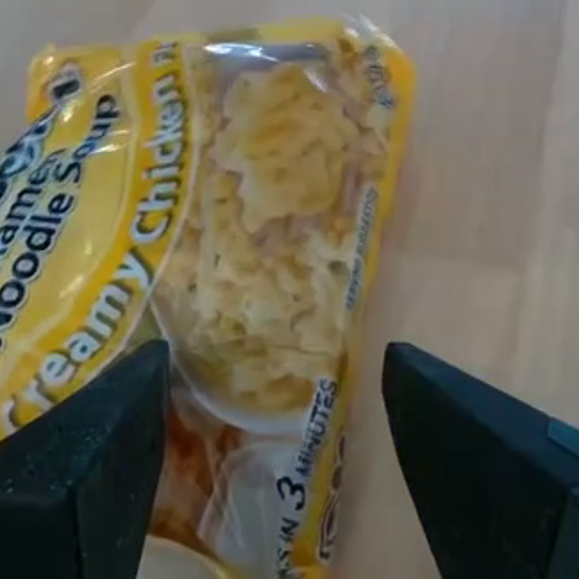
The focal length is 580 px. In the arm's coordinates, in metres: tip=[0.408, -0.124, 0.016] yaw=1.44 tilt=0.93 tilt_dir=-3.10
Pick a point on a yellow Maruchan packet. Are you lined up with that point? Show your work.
Yellow Maruchan packet: pixel (174, 220)
Spot straight below the gripper: (274, 364)
Gap right in the picture ~ -0.018 m
Gap up in the picture ~ 0.029 m
Picture right, in the arm's axes = (cos(yaw), sin(yaw)) = (cos(1.44), sin(1.44)) = (0.130, 0.991)
Picture up, in the arm's axes = (-sin(yaw), cos(yaw)) = (-0.991, 0.130)
Move = gap right * picture right + gap up * picture up = -0.018 * (0.130, 0.991) + 0.029 * (-0.991, 0.130) = (-0.031, -0.014) m
Target = tip + move = (0.408, -0.124) + (-0.031, -0.014) = (0.377, -0.138) m
Distance to move = sqrt((-0.031)**2 + (-0.014)**2) = 0.034 m
Lined up (within 0.02 m)? 0.034 >= 0.02, so no
